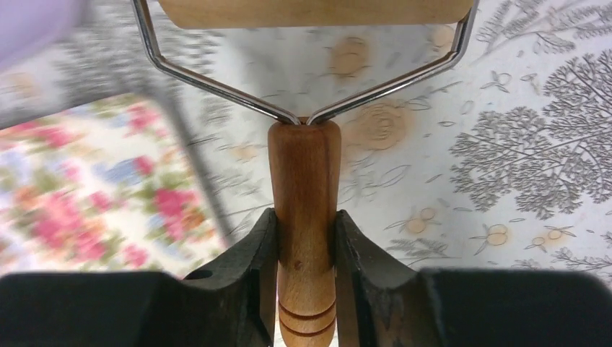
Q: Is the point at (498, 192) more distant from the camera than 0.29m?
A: nope
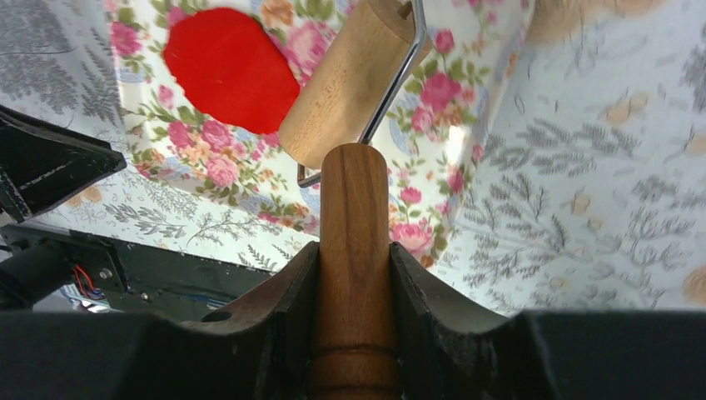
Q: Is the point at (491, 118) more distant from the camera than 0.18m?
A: yep
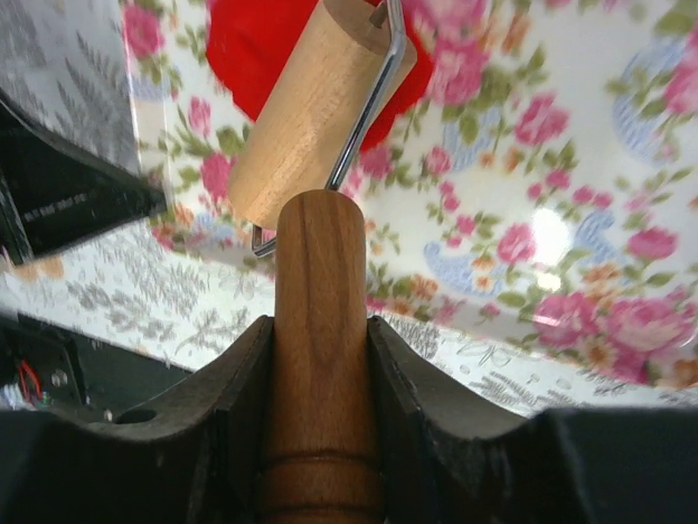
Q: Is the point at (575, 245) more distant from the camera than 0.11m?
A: yep
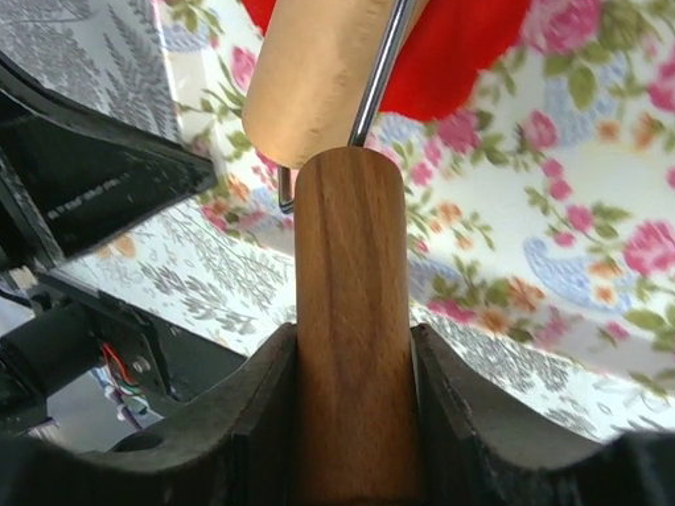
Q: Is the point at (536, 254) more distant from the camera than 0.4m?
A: nope
